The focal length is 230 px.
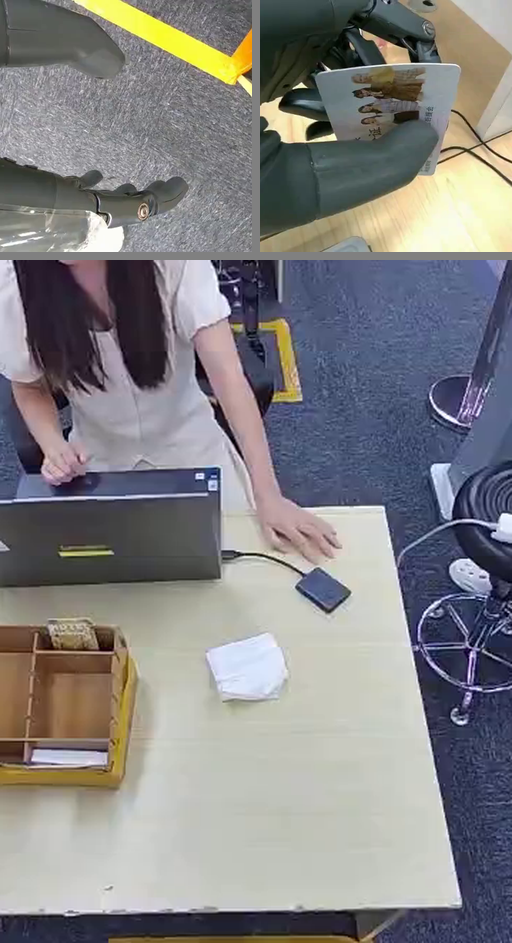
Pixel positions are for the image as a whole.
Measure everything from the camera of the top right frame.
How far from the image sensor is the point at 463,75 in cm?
30.4

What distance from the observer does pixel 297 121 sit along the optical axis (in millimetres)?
260

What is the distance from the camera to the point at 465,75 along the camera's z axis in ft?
0.998

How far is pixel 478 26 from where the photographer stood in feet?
1.251

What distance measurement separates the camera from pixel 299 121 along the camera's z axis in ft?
0.853
